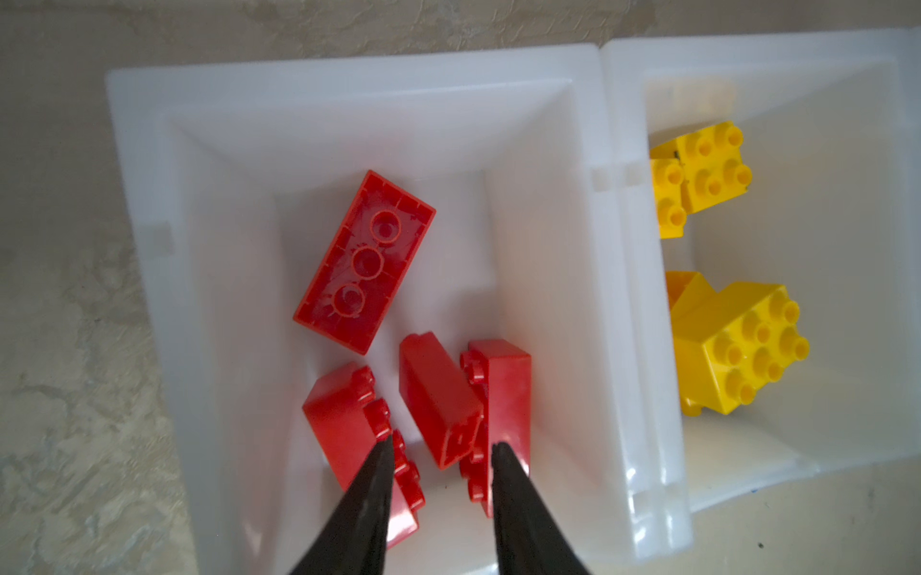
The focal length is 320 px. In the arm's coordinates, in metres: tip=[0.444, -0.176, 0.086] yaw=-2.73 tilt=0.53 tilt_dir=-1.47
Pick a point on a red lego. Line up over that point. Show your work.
Red lego: at (353, 288)
Where the gripper would land: (434, 436)
Error right in the image ~ -0.030 m
Error up in the image ~ 0.049 m
Image right, in the arm's axes = (cos(yaw), sin(yaw)) = (cos(-2.73), sin(-2.73)) = (-0.916, -0.400)
Image up, in the arm's axes = (-sin(yaw), cos(yaw)) = (0.400, -0.916)
Move = error right * image right + error up * image up = -0.030 * (-0.916, -0.400) + 0.049 * (0.400, -0.916) = (0.047, -0.033) m
Goal = tip + move = (0.444, -0.176) + (0.047, -0.033) = (0.491, -0.209) m
Length of the move = sqrt(0.047**2 + (-0.033)**2) = 0.057 m
Lined up to begin with (within 0.02 m)? 0.057 >= 0.02, so no
